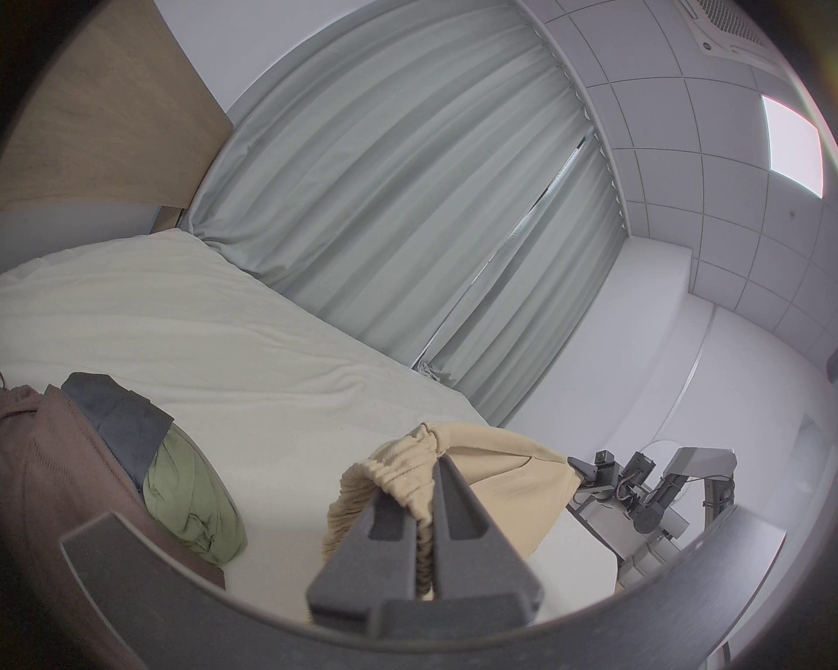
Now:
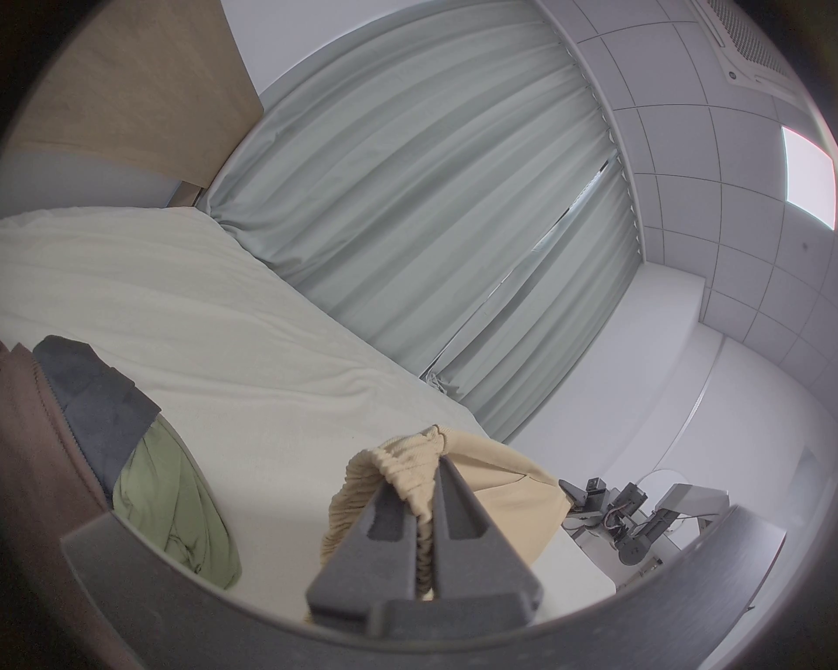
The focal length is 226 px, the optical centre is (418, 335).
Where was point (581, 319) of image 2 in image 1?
[568, 297]
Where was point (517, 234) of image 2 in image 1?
[495, 220]
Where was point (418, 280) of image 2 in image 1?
[400, 274]
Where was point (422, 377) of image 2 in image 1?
[413, 367]
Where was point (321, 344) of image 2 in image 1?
[311, 346]
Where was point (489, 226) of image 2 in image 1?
[466, 214]
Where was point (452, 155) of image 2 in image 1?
[423, 148]
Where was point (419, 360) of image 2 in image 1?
[409, 351]
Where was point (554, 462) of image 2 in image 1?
[556, 440]
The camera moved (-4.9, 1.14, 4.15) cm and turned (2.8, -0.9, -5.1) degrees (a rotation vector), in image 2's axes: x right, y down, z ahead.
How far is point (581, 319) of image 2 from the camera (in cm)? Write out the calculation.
Match in image 1: (568, 297)
Lens distortion: too large to triangulate
Depth: about 171.5 cm
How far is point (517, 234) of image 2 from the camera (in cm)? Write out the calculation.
Match in image 1: (495, 220)
Lens distortion: too large to triangulate
Depth: about 120.4 cm
